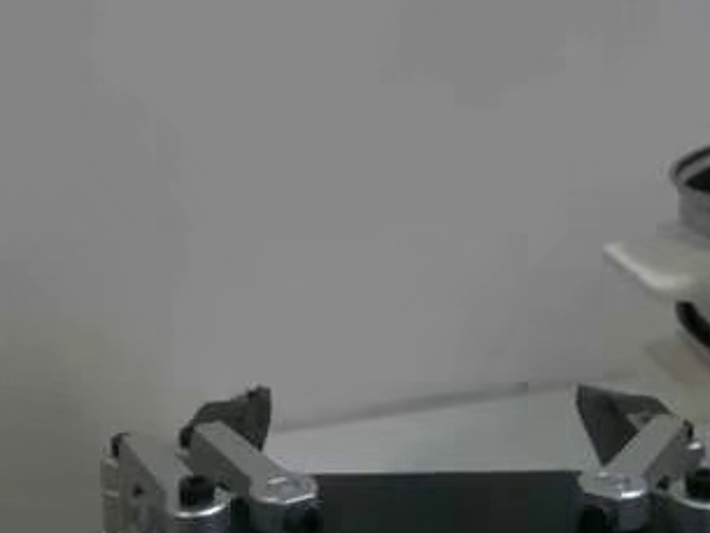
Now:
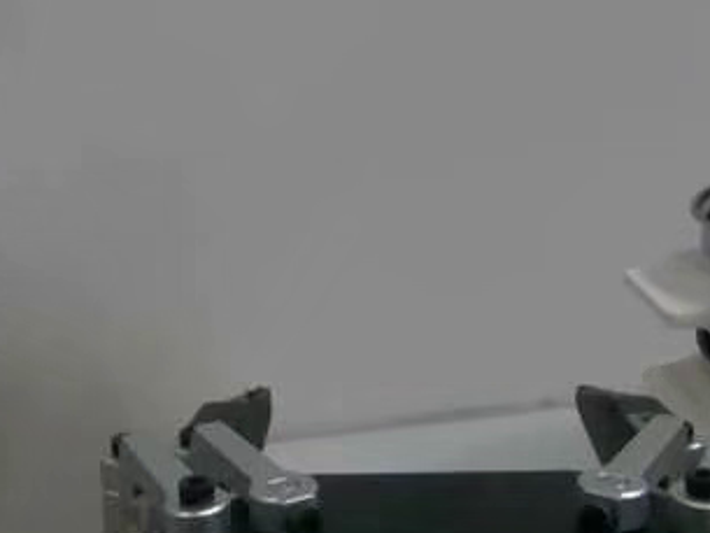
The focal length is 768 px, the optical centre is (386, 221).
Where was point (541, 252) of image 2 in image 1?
[509, 233]
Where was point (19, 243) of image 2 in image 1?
out of view
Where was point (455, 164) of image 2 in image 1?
[418, 144]
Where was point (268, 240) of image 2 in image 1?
[227, 229]
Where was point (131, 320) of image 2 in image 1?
[84, 317]
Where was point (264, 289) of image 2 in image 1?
[224, 281]
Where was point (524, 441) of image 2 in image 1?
[498, 427]
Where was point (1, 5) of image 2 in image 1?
out of view
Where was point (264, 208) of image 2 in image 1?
[221, 195]
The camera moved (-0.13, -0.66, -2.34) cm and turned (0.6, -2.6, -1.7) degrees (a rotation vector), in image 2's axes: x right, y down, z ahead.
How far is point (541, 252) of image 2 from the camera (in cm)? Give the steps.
Same point in image 1: (509, 233)
Lens distortion: small
With the camera's turn undone = (509, 233) rotated by (-0.6, 2.6, 1.7) degrees = (545, 245)
Shift in y = 245 - 252 = -7 px, too small to triangulate
Depth: about 67.6 cm
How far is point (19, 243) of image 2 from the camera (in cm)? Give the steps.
Same point in image 1: out of view, so can't triangulate
Depth: about 69.2 cm
